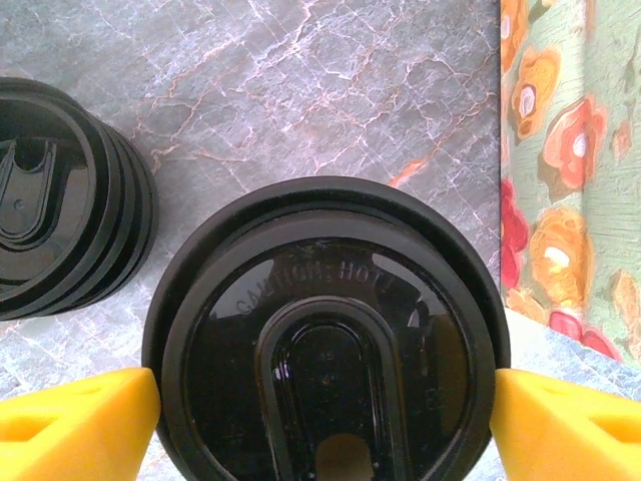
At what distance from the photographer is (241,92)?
19.8 centimetres

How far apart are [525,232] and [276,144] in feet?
0.414

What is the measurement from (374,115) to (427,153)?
0.111ft

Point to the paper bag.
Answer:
[571, 170]

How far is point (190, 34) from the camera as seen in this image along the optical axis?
19.5cm

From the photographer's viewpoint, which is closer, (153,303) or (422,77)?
(153,303)

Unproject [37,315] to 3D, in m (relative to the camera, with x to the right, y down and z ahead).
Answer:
(-0.104, 0.027, 0.145)

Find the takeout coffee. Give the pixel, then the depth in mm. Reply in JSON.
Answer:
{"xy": [326, 342], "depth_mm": 84}

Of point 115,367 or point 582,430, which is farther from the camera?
point 115,367

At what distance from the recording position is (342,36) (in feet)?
0.653

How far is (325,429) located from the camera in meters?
0.086

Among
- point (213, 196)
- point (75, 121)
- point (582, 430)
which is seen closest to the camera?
point (582, 430)

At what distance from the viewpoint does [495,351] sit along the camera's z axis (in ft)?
0.300

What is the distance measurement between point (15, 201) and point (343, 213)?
142 mm

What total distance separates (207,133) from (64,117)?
6.7 cm

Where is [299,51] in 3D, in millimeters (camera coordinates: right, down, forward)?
(-8, -96, 198)

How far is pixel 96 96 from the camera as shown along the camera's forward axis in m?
0.194

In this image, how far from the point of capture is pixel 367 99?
0.201 metres

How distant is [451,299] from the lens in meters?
0.085
